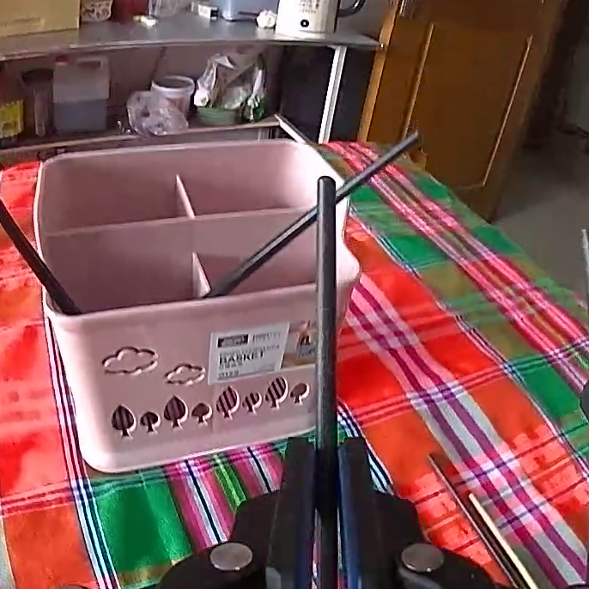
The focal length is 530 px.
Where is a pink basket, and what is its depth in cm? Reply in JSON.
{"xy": [182, 352], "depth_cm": 23.5}
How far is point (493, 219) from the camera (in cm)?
224.3
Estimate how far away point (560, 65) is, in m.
2.917
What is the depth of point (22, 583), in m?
0.201
